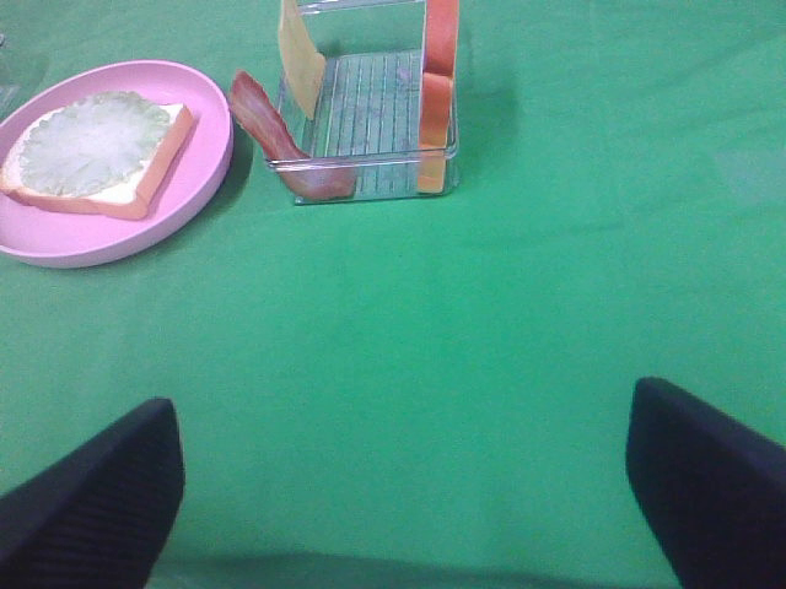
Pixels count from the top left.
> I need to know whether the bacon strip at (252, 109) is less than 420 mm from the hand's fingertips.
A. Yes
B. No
A
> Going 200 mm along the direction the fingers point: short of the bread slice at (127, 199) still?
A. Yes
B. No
A
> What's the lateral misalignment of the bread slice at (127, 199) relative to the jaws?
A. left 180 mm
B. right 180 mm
A
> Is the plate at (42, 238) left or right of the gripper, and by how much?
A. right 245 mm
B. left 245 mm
B
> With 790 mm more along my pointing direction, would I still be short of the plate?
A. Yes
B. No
B
